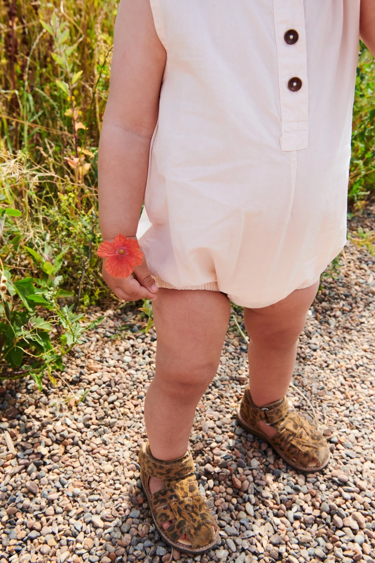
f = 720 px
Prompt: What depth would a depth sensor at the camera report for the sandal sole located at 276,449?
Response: 0.842 m

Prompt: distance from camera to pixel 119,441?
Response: 0.852 m

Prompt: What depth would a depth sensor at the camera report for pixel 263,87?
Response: 0.582 m

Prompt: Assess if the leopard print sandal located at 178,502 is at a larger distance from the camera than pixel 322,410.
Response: no

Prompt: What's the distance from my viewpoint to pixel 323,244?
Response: 0.656 m

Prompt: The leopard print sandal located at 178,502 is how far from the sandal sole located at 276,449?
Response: 0.151 m

